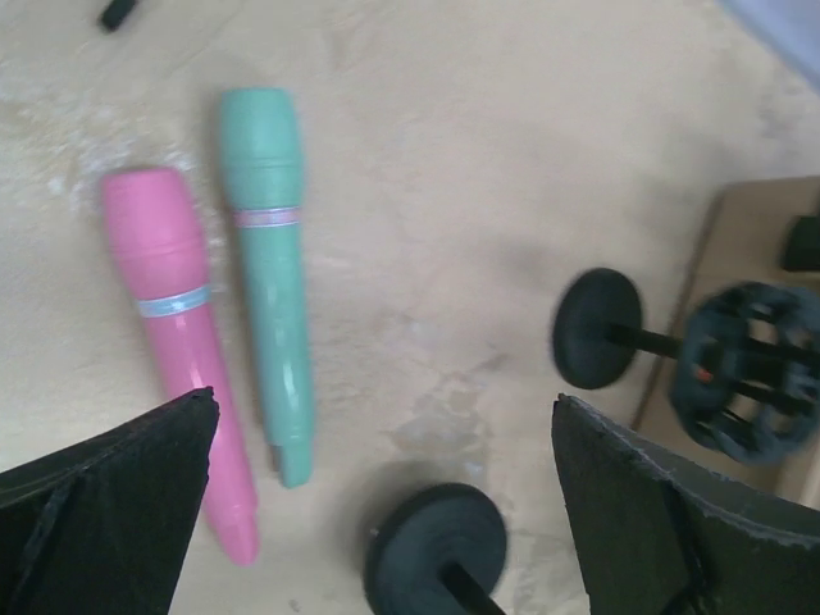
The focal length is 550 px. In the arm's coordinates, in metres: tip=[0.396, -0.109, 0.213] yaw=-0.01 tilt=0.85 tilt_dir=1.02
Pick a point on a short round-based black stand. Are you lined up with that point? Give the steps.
Short round-based black stand: at (438, 550)
Spot straight below the gripper: (219, 307)
Error right in the image ≈ 0.131 m
Error up in the image ≈ -0.172 m
Image right, in the arm's axes = (cos(yaw), sin(yaw)) = (cos(-0.01), sin(-0.01)) = (1.000, -0.010)
Image up, in the arm's axes = (-sin(yaw), cos(yaw)) = (0.010, 1.000)
Move = error right × image right + error up × image up = 0.131 × (1.000, -0.010) + (-0.172) × (0.010, 1.000) = (0.129, -0.173) m
Goal = tip + move = (0.396, -0.109) + (0.129, -0.173) = (0.525, -0.282) m
Length of the move = √(0.129² + (-0.173)²) = 0.216 m
Lined up (within 0.02 m)? 0.216 ≥ 0.02, so no
